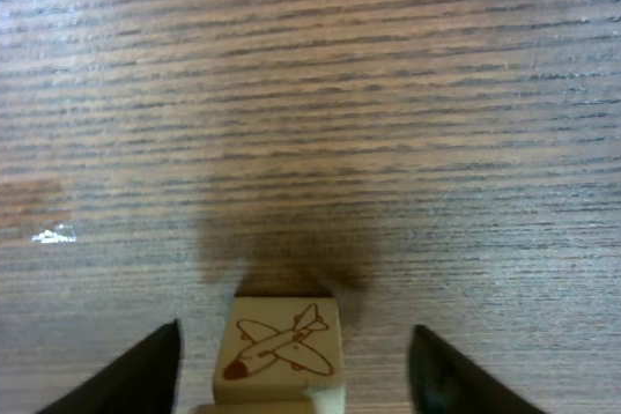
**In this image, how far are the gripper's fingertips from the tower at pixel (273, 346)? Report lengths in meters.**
0.006 meters

